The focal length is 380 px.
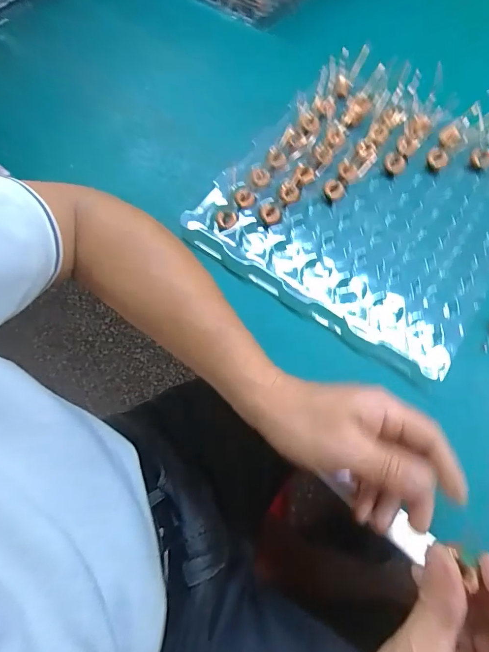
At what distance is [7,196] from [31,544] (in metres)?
0.225

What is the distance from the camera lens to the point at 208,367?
298mm

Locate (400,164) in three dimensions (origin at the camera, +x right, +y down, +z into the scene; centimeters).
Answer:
(17.1, -17.8, 37.0)

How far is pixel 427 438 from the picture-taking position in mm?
245

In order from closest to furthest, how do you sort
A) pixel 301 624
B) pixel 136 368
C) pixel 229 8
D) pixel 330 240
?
pixel 330 240 → pixel 301 624 → pixel 229 8 → pixel 136 368

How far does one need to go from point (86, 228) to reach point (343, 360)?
24.9 centimetres

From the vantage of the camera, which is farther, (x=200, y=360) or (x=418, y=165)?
(x=418, y=165)

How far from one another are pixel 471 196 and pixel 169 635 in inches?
20.18

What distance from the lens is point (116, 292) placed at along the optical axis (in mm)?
314

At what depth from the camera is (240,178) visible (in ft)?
1.283

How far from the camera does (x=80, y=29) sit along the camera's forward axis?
0.571 metres

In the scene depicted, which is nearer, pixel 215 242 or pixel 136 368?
pixel 215 242

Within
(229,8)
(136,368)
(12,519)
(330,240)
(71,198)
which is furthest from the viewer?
(136,368)

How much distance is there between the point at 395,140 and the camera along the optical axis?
1.240 ft

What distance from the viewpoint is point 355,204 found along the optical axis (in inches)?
14.73

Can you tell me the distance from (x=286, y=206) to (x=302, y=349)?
5.82 inches

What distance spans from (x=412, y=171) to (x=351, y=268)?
0.463 ft

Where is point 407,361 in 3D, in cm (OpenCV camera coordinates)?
(14.3, 2.8, 31.4)

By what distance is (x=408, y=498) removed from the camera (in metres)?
0.247

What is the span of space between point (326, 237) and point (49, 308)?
3.467ft

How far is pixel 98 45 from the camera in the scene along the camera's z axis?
0.572 metres

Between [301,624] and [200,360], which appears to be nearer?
[200,360]

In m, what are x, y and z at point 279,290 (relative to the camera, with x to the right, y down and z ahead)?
(0.036, -0.037, 0.353)
